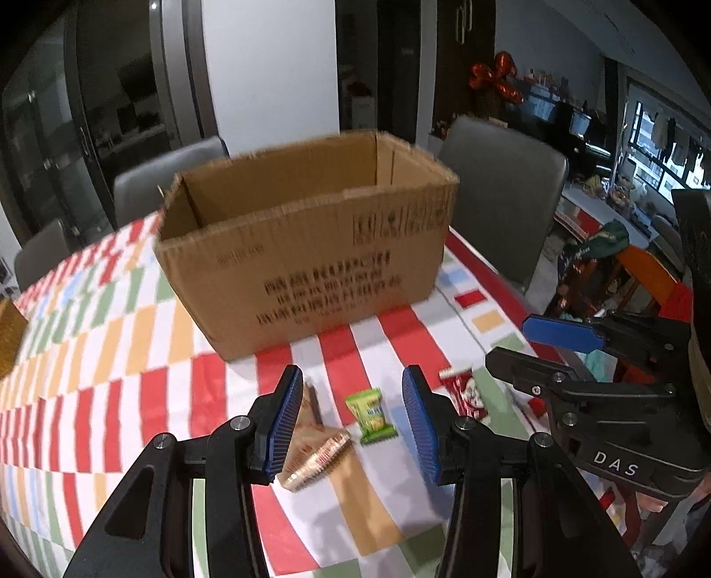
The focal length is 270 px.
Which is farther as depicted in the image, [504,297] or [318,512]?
[504,297]

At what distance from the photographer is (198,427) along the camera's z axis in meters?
0.206

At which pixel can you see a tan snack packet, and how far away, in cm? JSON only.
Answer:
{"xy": [313, 449], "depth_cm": 17.6}

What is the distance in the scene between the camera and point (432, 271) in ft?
0.856

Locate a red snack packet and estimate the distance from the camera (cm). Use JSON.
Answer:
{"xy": [462, 391], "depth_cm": 21.1}

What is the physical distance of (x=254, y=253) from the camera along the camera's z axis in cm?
17.0

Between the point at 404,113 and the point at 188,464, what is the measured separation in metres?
3.186

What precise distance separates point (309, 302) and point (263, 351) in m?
0.077

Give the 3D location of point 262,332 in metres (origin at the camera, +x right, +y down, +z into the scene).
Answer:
(-0.080, 0.027, 0.235)

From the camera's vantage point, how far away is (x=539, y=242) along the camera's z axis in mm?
537

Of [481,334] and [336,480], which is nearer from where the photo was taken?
[336,480]

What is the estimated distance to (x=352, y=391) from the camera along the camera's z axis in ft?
0.768

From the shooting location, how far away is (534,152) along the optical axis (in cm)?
47.6

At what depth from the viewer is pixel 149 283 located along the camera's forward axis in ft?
1.110

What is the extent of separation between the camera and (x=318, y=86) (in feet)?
3.233

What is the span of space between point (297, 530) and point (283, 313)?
7.15 inches

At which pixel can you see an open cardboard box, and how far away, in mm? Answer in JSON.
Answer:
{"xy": [306, 249], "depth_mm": 185}

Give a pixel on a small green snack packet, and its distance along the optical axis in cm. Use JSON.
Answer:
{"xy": [369, 415], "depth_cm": 20.5}

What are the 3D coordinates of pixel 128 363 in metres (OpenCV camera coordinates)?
(-0.276, 0.074, 0.247)

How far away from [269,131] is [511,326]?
1.301m

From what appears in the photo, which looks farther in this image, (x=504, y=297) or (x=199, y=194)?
(x=504, y=297)
